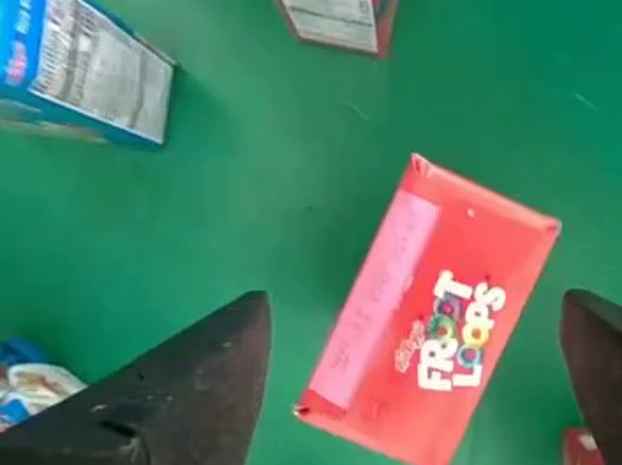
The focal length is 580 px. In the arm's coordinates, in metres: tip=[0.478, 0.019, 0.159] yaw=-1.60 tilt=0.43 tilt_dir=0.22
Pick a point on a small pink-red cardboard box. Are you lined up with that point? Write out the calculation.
Small pink-red cardboard box: pixel (430, 319)
Going straight down, the gripper lands at: (433, 305)
Error right in the picture ~ 0.000 m
Error up in the picture ~ -0.004 m
Picture right, in the arm's axes = (cos(yaw), sin(yaw)) = (cos(-1.60), sin(-1.60)) = (-0.029, -1.000)
Picture up, in the arm's axes = (-sin(yaw), cos(yaw)) = (1.000, -0.029)
Move = error right * picture right + error up * picture up = 0.000 * (-0.029, -1.000) + (-0.004) * (1.000, -0.029) = (-0.004, 0.000) m
New position = tip + move = (0.478, 0.019) + (-0.004, 0.000) = (0.474, 0.019) m
Distance to move = sqrt((-0.004)**2 + 0.000**2) = 0.004 m
Lined up (within 0.02 m)? 0.004 < 0.02, so yes
